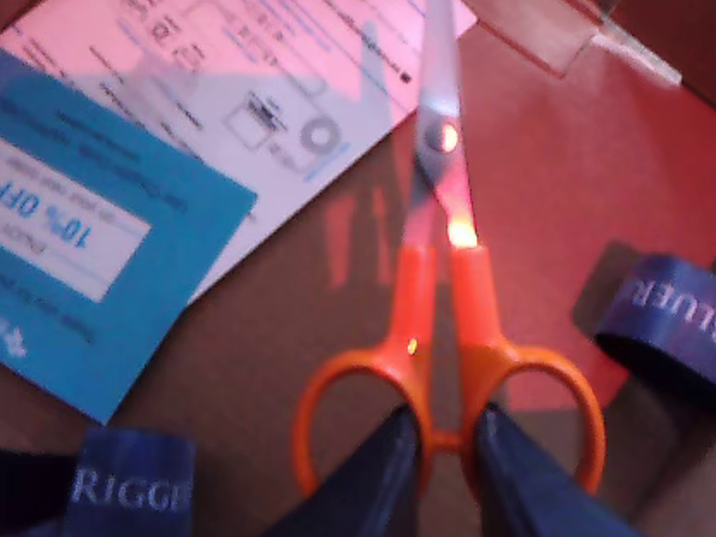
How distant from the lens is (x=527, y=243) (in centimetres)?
18.9

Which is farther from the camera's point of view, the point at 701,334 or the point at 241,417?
the point at 241,417

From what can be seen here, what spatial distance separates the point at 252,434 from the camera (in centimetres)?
18.2

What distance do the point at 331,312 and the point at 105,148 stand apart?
0.220 feet

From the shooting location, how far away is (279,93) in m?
0.196

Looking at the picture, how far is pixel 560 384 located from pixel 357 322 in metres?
0.051

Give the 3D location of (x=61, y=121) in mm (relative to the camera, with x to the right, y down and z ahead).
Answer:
(-71, -36, 196)

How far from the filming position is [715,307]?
158mm

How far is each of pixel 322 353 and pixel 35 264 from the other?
0.069 metres

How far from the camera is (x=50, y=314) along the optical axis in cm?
18.6

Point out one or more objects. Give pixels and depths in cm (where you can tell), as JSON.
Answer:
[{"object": "scissors", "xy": [443, 305]}, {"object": "cardboard box", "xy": [666, 45], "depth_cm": 18.9}, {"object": "blue coupon", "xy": [49, 234], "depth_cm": 19.0}]

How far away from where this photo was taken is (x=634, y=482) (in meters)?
0.177

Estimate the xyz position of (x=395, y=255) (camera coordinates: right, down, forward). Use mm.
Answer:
(9, -3, 190)

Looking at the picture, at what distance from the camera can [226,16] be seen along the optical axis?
0.201m

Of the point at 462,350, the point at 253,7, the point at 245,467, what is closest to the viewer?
the point at 462,350

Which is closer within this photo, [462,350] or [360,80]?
[462,350]

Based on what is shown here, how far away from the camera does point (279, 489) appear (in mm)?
179

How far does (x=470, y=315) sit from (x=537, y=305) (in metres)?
0.066
